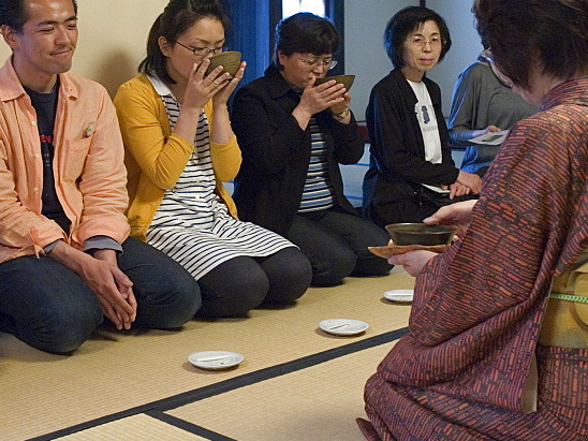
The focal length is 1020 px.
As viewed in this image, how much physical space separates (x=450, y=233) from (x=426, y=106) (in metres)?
2.24

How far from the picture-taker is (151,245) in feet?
11.4

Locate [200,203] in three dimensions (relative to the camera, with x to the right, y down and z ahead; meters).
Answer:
(-0.33, -0.06, 3.60)

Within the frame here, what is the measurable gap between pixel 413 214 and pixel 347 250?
0.47 metres

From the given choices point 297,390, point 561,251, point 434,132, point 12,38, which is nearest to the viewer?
point 561,251

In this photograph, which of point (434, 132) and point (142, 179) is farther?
point (434, 132)

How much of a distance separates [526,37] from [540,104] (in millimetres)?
143

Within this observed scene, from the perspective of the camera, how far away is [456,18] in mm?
10240

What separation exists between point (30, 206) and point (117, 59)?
91cm

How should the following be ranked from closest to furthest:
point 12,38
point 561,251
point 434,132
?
point 561,251
point 12,38
point 434,132

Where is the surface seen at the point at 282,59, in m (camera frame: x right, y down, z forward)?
(-0.04, -0.60, 3.81)

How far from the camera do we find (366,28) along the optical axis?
10.00 meters

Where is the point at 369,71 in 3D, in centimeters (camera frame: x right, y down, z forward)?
(73, -144, 1002)

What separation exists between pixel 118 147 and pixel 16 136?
360 millimetres

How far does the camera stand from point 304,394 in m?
2.59

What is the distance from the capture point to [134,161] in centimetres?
353

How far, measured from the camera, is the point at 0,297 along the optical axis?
3.02 metres

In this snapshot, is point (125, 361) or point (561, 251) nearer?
point (561, 251)

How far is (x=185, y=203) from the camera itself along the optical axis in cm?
358

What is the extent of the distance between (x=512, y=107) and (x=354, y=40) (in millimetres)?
5581

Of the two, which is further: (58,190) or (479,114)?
(479,114)

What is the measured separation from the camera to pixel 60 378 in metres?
2.75

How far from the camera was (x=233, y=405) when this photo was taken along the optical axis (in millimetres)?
2501
